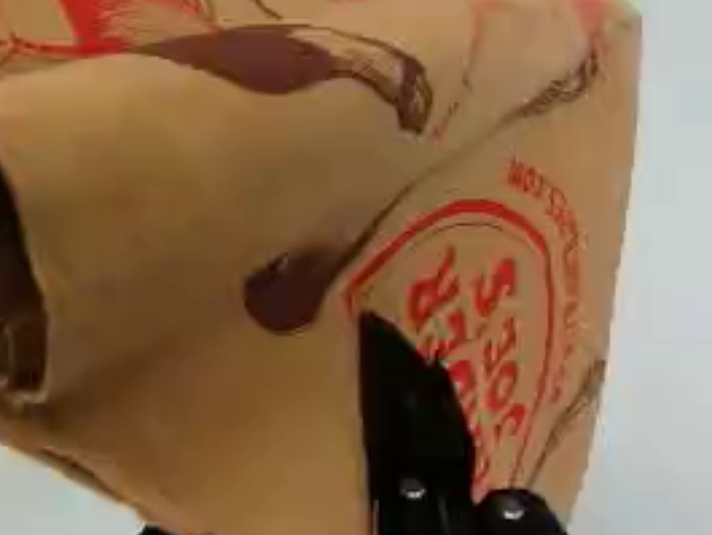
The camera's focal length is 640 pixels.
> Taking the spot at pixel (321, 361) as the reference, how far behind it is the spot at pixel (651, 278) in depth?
That's about 73.6cm.
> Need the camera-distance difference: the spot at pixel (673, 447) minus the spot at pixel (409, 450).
The spot at pixel (673, 447) is farther by 65.1cm.
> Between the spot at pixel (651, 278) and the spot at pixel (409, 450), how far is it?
I'd say 81.2cm.
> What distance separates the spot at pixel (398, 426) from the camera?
Somewhere near 14.3cm.
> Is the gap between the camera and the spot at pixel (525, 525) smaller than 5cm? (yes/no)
no
